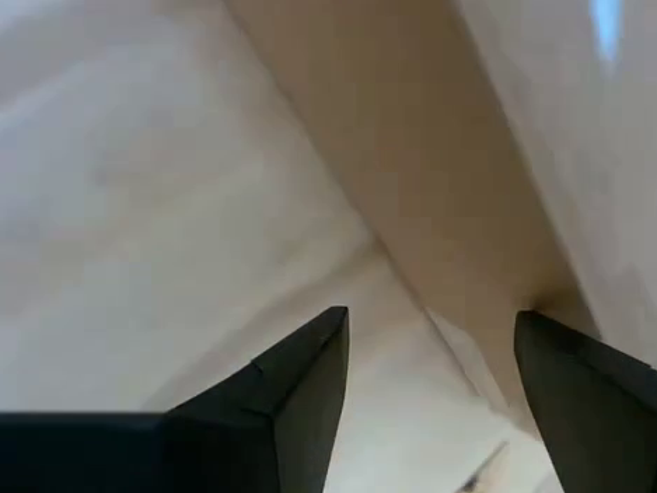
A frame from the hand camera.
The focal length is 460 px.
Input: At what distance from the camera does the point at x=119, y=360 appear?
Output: It's 0.147 meters away.
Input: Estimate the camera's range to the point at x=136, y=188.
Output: It's roughly 0.141 meters from the lens.
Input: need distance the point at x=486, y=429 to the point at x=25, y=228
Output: Close to 0.201 meters.
